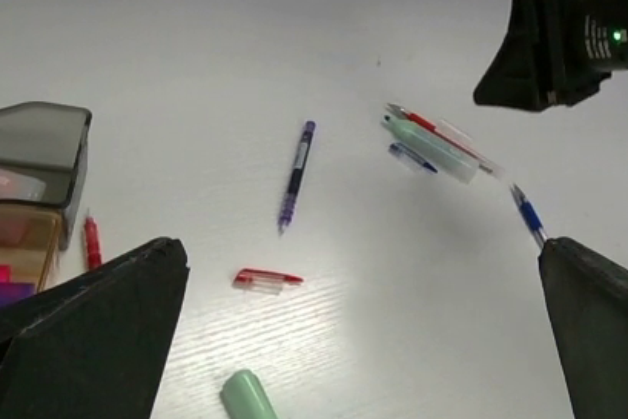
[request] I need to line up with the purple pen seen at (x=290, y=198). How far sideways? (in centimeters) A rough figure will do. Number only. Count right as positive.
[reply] -7
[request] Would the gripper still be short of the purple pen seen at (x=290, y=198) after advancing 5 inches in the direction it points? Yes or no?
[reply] yes
